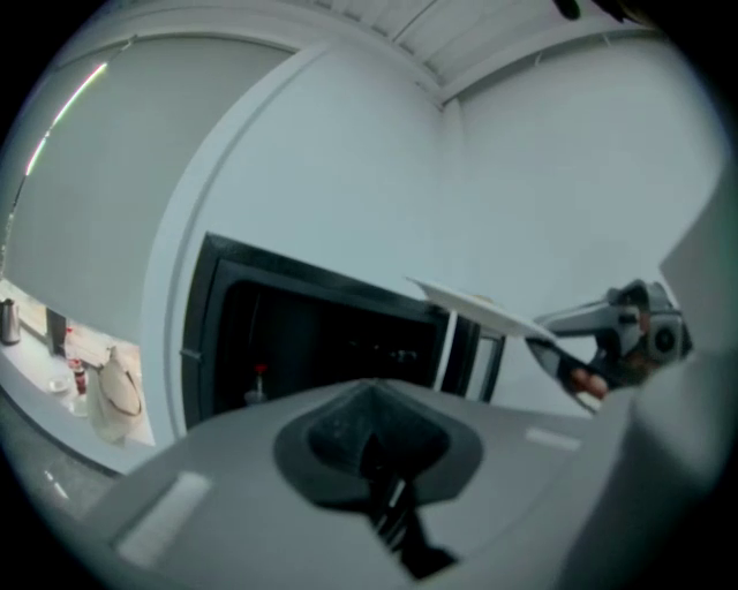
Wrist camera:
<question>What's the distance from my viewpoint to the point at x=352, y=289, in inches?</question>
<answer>7.3</answer>
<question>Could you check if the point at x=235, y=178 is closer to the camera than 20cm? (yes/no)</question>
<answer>no</answer>
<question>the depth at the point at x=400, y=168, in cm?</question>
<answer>67.4</answer>
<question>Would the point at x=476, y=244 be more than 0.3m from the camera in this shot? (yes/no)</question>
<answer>yes</answer>
